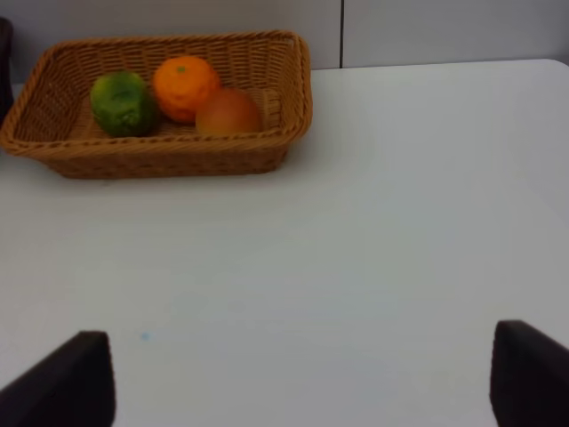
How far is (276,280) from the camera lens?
1.484 feet

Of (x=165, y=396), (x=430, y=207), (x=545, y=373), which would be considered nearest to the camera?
(x=545, y=373)

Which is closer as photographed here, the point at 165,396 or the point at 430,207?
the point at 165,396

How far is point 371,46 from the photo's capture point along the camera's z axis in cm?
64.0

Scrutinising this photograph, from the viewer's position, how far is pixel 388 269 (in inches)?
17.81

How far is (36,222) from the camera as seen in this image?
1.700ft

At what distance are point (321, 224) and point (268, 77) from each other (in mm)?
223

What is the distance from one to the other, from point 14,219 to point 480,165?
45.7cm

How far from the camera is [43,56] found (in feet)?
1.915

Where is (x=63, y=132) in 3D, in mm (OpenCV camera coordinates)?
(-239, -92, 589)

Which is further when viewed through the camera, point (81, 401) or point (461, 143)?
point (461, 143)

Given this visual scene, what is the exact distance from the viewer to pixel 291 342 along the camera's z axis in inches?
16.20

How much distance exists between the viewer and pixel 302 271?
456mm

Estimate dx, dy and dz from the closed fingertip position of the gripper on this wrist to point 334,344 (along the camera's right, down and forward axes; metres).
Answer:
(0.035, 0.066, 0.288)

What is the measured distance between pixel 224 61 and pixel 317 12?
119 millimetres

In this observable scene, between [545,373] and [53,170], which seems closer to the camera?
[545,373]

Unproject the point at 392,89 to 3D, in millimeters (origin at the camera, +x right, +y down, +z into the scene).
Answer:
(128, -149, 628)

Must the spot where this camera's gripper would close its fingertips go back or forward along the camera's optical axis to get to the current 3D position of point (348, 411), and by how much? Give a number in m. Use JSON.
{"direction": "forward", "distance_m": 0.253}

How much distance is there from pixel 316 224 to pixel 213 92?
0.185m

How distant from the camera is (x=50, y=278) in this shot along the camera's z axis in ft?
1.542

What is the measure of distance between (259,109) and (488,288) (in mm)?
313

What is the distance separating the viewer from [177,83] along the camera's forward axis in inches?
21.72

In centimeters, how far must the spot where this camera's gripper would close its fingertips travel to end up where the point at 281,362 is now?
29.1

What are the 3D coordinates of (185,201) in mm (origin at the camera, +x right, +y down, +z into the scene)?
(-95, -15, 525)

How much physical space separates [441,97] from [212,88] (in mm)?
258

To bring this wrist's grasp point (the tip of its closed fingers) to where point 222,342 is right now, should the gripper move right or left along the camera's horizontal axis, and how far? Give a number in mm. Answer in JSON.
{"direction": "left", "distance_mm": 51}

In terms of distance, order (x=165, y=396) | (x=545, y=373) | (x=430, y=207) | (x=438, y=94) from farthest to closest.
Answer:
(x=438, y=94)
(x=430, y=207)
(x=165, y=396)
(x=545, y=373)
